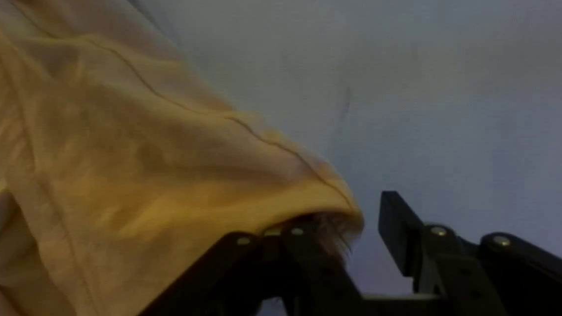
What's the spatial distance between the surface at (x=482, y=63) and the surface at (x=125, y=136)? No need to be exact.
In the real scene, the surface at (x=482, y=63) and the surface at (x=125, y=136) are separated by 18 cm, point to point.
Which would the camera see as farther away: the surface at (x=216, y=245) or the surface at (x=125, y=136)?
Out of the surface at (x=216, y=245) and the surface at (x=125, y=136), the one further from the camera is the surface at (x=125, y=136).
Kindly provide the distance between the surface at (x=390, y=30) and the surface at (x=165, y=129). No need to be exact.
The real-world distance between the surface at (x=390, y=30) and the surface at (x=165, y=129) is approximately 12 cm.
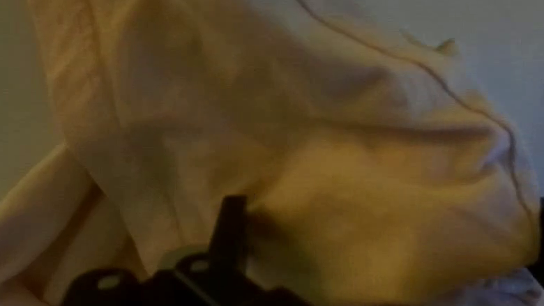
What's the spatial distance between the surface at (x=329, y=215) and the surface at (x=144, y=10)? No need to be exact.
In the real scene, the surface at (x=329, y=215) and the surface at (x=144, y=10) are separated by 8 cm, point to point.
Kindly provide the distance between the surface at (x=342, y=222) and the surface at (x=255, y=41). No need to be exact.
The real-world distance between the surface at (x=342, y=222) and the surface at (x=255, y=41) is approximately 6 cm.
